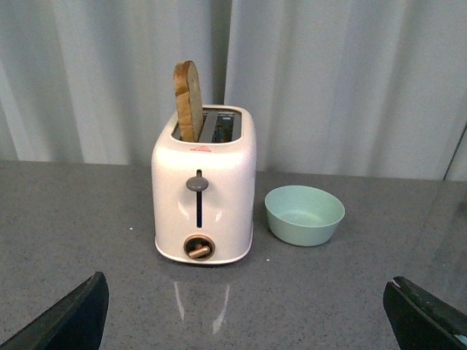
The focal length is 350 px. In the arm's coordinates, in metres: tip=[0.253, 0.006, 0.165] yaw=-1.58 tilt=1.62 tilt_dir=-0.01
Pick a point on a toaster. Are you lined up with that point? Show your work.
Toaster: pixel (204, 187)
Going straight down, the gripper lands: below the image
Gap right in the image ~ -0.014 m
Gap up in the image ~ 0.265 m
Image right, in the arm's axes = (cos(yaw), sin(yaw)) = (cos(-1.58), sin(-1.58)) = (-0.009, -1.000)
Image up, in the arm's axes = (-sin(yaw), cos(yaw)) = (1.000, -0.009)
Move = gap right * image right + gap up * image up = -0.014 * (-0.009, -1.000) + 0.265 * (1.000, -0.009) = (0.265, 0.012) m
Goal = tip + move = (0.253, 0.006) + (0.265, 0.012) = (0.518, 0.018) m
Length of the move = sqrt(0.265**2 + 0.012**2) = 0.265 m
Lined up (within 0.02 m)? 0.265 >= 0.02, so no
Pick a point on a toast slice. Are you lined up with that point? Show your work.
Toast slice: pixel (188, 100)
Going straight down, the gripper lands: below the image
Gap right in the image ~ -0.037 m
Gap up in the image ~ 0.366 m
Image right, in the arm's axes = (cos(yaw), sin(yaw)) = (cos(-1.58), sin(-1.58)) = (-0.009, -1.000)
Image up, in the arm's axes = (-sin(yaw), cos(yaw)) = (1.000, -0.009)
Move = gap right * image right + gap up * image up = -0.037 * (-0.009, -1.000) + 0.366 * (1.000, -0.009) = (0.366, 0.034) m
Goal = tip + move = (0.253, 0.006) + (0.366, 0.034) = (0.619, 0.040) m
Length of the move = sqrt(0.366**2 + 0.034**2) = 0.368 m
Lined up (within 0.02 m)? 0.368 >= 0.02, so no
